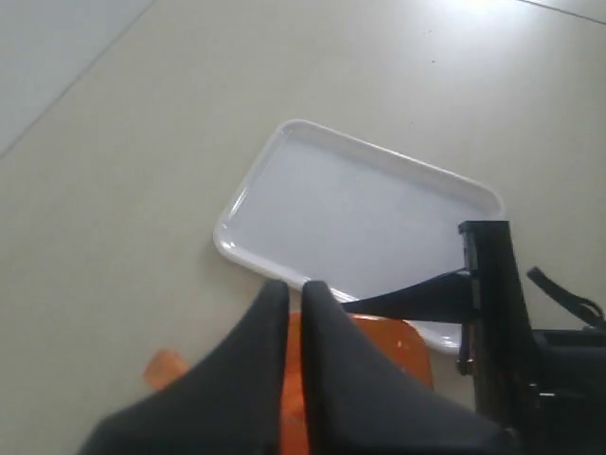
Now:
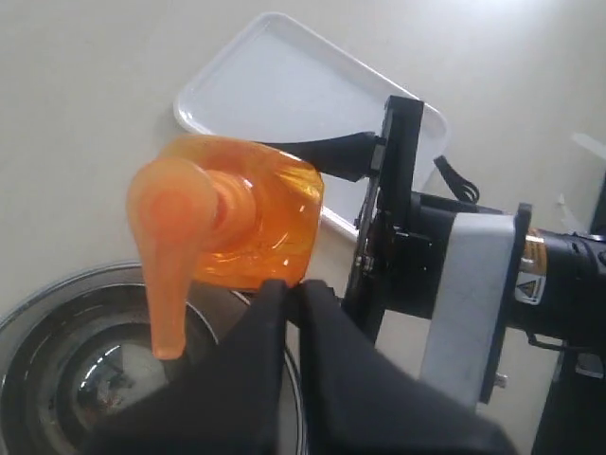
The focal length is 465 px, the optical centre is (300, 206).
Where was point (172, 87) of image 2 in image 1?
[210, 218]
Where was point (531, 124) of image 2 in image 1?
[588, 180]
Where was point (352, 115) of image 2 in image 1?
[398, 208]
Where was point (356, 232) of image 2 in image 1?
[435, 340]
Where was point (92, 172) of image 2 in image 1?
[142, 328]
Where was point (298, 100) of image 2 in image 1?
[338, 203]
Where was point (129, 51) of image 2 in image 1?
[161, 190]
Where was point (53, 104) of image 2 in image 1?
[93, 261]
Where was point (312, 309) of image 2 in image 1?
on the gripper
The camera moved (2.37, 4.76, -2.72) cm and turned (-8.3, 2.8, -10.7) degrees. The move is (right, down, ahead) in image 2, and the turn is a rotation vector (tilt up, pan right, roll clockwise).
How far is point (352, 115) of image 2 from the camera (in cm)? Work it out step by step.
Same point in image 1: (398, 208)
Lens distortion: small
Corrected for the turn = (398, 208) rotated by (8.3, -2.8, 10.7) degrees = (379, 157)
Shift in y = 157 - 115 = 42 px
Pixels from centre = 157 - 206 = -49 px
Depth = (focal length × move down - pixels from centre × move ahead) / shift = (465 × 4.76 - (-49) × (-2.72)) / 42 = (2213.4 - 133.28) / 42 = 2080.12 / 42 = 49.5 cm
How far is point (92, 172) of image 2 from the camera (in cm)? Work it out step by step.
Same point in image 1: (142, 328)
Lens distortion: small
Corrected for the turn = (142, 328) rotated by (8.3, -2.8, 10.7) degrees = (106, 227)
Shift in y = 227 - 172 = 55 px
Pixels from centre = 227 - 206 = 21 px
Depth = (focal length × move down - pixels from centre × move ahead) / shift = (465 × 4.76 - 21 × (-2.72)) / 55 = (2213.4 - (-57.12)) / 55 = 2270.52 / 55 = 41.3 cm
